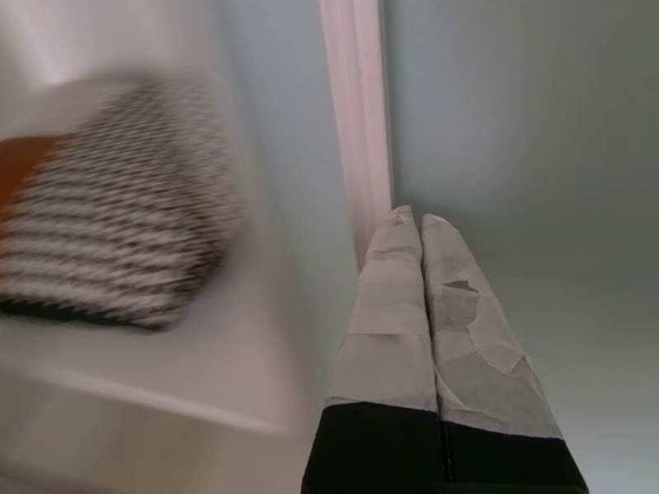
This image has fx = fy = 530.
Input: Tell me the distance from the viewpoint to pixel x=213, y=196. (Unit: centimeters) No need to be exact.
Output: Estimated at 56 cm.
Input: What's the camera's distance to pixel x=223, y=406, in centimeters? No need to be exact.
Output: It's about 49 cm away.
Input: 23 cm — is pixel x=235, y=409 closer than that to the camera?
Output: No.
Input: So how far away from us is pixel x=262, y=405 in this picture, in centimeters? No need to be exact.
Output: I'd estimate 49 cm.
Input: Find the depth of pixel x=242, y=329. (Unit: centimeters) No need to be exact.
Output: 54 cm, roughly.
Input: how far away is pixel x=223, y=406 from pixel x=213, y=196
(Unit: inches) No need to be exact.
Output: Estimated: 8 in.
